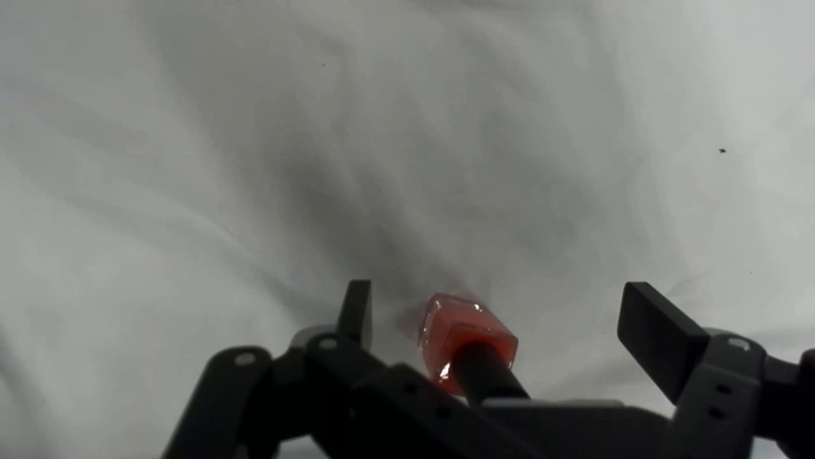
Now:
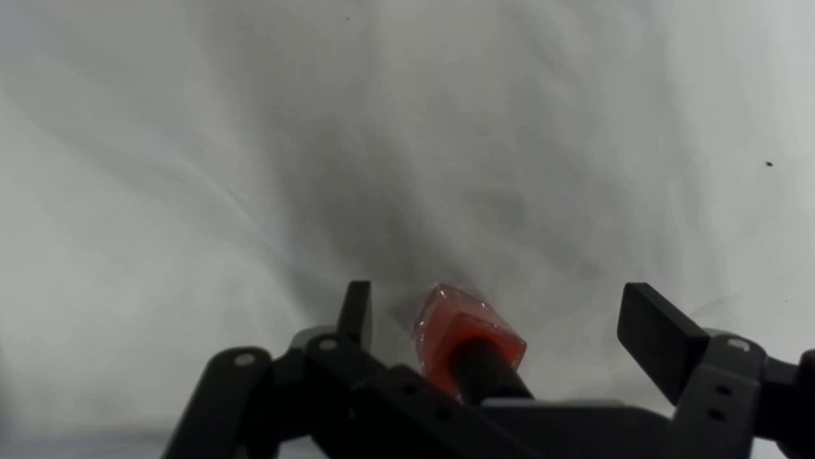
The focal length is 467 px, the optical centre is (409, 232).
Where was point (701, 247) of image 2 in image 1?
[669, 232]
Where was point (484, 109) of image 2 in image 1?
[458, 131]
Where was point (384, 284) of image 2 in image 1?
[383, 296]
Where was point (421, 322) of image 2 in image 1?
[424, 329]
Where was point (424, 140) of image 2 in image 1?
[406, 166]
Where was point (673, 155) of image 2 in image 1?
[635, 152]
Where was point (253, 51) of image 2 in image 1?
[242, 104]
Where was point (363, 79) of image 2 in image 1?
[344, 117]
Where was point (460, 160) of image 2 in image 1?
[441, 180]
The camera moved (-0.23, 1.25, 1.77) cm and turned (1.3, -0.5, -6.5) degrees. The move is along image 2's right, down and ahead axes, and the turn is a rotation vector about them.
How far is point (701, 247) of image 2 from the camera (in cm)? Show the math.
In image 1: (669, 232)
Lens distortion: small
Corrected for the turn = (669, 232) rotated by (-1.3, 0.5, 6.5) degrees = (672, 272)
Disparity in x = 672 - 701 = -29 px
Pixels from centre = 672 - 409 = 263 px
Depth = (focal length * move right - pixels from centre * move ahead) / disparity = (467 * (-0.23) - 263 * 1.77) / (-29) = (-107.41 - 465.51) / (-29) = -572.92 / (-29) = 19.8 cm
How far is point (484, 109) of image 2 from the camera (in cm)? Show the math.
In image 1: (458, 131)
Lens distortion: small
Corrected for the turn = (458, 131) rotated by (-1.3, 0.5, 6.5) degrees = (472, 148)
Disparity in y = 148 - 109 = 39 px
Pixels from centre = 148 - 232 = -84 px
Depth = (focal length * move down - pixels from centre * move ahead) / disparity = (467 * 1.25 - (-84) * 1.77) / 39 = (583.75 - (-148.68)) / 39 = 732.43 / 39 = 18.8 cm
